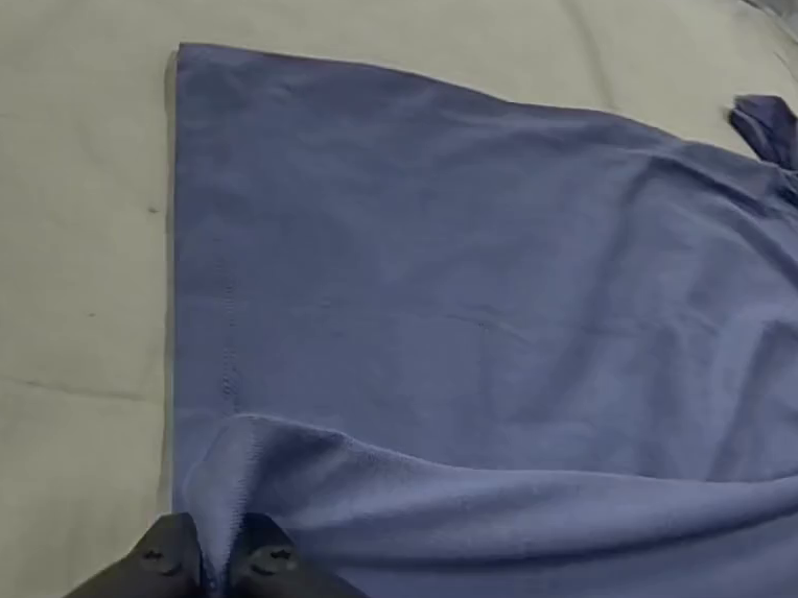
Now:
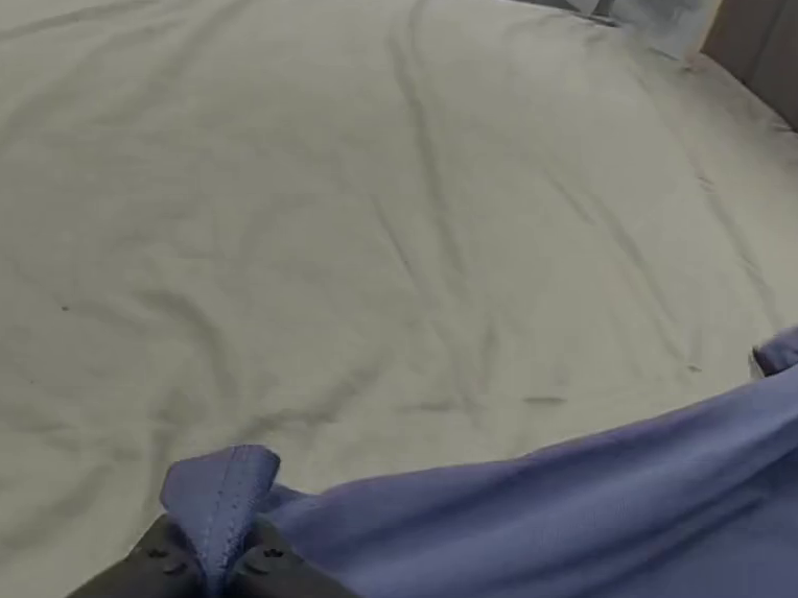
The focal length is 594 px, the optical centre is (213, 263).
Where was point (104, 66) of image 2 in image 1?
out of view
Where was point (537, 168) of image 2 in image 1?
[708, 135]
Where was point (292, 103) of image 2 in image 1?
[445, 1]
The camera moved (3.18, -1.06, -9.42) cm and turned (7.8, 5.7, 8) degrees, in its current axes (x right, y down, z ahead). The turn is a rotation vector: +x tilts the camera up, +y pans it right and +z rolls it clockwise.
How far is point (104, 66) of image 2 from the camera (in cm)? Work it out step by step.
Match in image 1: out of view, so can't triangulate
Depth ≈ 51.7 cm
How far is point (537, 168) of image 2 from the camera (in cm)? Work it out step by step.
Match in image 1: (708, 135)
Lens distortion: too large to triangulate
Depth ≈ 48.4 cm
